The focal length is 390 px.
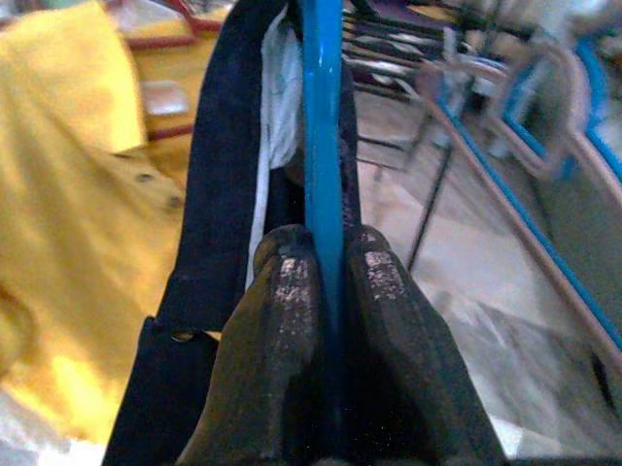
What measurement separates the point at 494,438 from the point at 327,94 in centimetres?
7.8

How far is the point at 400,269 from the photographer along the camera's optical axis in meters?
0.073

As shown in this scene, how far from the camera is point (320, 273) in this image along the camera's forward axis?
8.0 cm

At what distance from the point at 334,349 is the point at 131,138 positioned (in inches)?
9.02

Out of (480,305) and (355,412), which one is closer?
(355,412)

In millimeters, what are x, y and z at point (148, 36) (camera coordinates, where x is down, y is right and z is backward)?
(-136, -115, -280)

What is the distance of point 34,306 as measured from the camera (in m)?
0.322

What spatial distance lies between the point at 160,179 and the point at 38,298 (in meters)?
0.142

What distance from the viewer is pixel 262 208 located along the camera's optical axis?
15.5 cm

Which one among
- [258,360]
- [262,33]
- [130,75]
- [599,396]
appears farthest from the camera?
[599,396]

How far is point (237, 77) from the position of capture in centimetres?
16.3

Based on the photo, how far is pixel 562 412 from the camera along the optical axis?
881 millimetres

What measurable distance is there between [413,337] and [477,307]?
1088 millimetres

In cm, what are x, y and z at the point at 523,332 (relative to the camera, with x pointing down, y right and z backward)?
(26.7, 54.4, -100.3)

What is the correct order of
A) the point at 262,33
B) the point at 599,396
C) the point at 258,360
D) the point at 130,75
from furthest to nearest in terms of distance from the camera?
the point at 599,396 > the point at 130,75 > the point at 262,33 > the point at 258,360

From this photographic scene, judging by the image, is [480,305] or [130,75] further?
[480,305]

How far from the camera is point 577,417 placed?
87.7 cm

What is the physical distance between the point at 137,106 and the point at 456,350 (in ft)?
0.829

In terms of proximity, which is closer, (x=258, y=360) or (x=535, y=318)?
(x=258, y=360)

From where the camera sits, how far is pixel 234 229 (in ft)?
0.495

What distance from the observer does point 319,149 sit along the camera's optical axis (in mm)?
94

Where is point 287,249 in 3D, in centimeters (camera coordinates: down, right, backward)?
(0.4, -0.5, -7.8)
